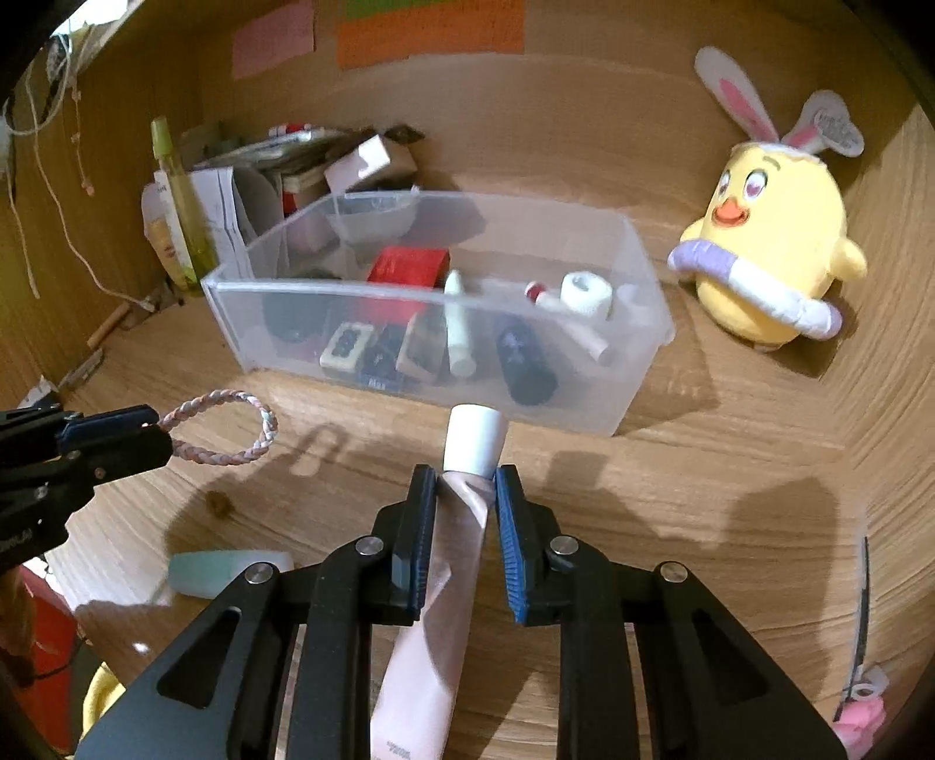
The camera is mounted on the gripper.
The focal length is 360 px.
To place the white cap at pixel 473,439 at the small teal bottle, which direction across the image would it travel, left or right?
Answer: left
Does the white cap at pixel 473,439 have a width smaller than 4cm?
Answer: yes
Going by the photo, to move the small teal bottle to where the pale pink tube is, would you go right or left?
Answer: right
